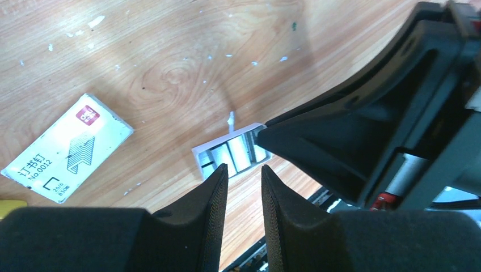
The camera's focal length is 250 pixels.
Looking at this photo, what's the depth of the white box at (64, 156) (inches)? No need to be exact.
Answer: Estimated at 5 inches.
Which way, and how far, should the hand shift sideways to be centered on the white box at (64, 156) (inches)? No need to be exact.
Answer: Best guess: 4 inches left.
